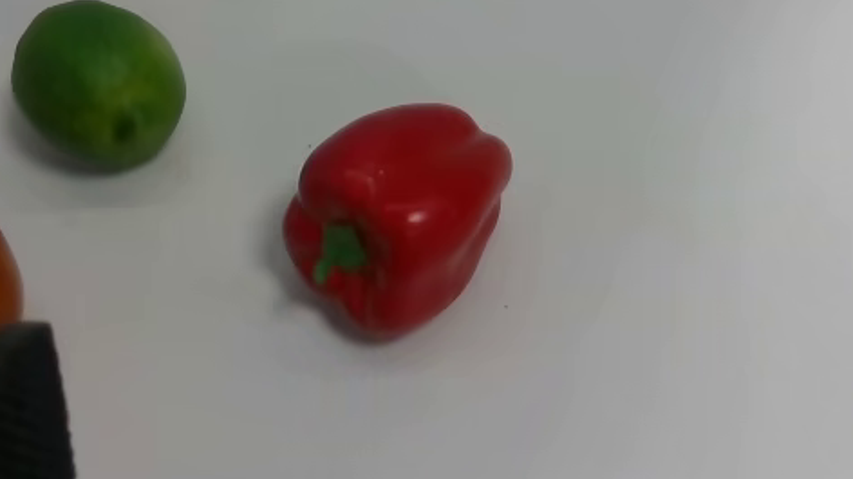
**Question:** Suppose the lime is moved to where the red bell pepper at (x=389, y=221) now sits. Which way does it go in the image, left or right?
**Answer:** Right

**Question:** Splitting the photo down the middle, which half would be safe to throw away if the lime is needed, right or left?
**Answer:** Right

